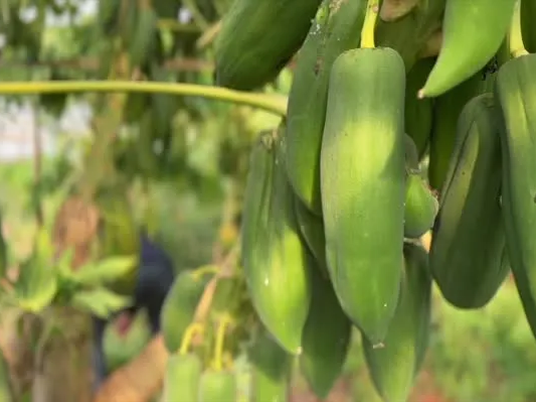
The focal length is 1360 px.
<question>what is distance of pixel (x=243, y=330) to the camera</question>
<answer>~180 cm</answer>
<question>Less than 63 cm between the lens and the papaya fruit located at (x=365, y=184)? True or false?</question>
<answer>false</answer>
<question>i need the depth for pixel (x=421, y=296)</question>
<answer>~155 cm</answer>
